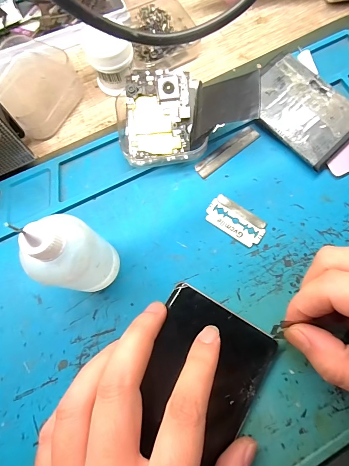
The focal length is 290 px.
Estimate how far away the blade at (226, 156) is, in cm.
22.3
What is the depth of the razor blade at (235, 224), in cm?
20.7
